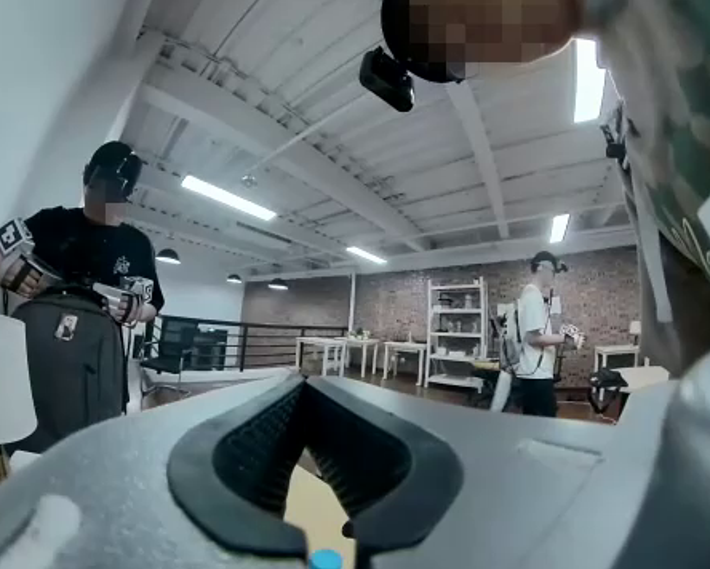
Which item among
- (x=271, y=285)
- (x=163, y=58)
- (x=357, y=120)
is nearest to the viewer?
(x=163, y=58)

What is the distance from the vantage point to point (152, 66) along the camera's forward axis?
0.927 metres

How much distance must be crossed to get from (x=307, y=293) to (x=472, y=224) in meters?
3.367

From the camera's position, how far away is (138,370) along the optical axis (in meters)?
2.490

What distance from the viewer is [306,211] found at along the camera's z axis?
378.5 centimetres

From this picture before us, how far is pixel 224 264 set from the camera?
4326 mm

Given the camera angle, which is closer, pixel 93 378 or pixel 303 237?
pixel 93 378

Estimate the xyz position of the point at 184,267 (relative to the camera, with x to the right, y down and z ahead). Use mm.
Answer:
(-3127, -270, 3740)

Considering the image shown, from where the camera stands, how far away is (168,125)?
1.687 meters

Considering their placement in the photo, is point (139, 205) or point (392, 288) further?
point (392, 288)

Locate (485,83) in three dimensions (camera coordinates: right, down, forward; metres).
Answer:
(1.141, -1.550, 1.531)

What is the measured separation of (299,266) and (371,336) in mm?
2130

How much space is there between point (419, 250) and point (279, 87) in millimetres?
3846

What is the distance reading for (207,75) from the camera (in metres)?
1.268

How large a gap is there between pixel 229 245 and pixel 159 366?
103.14 inches

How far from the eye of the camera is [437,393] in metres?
3.885

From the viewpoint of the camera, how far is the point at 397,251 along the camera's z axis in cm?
505.0
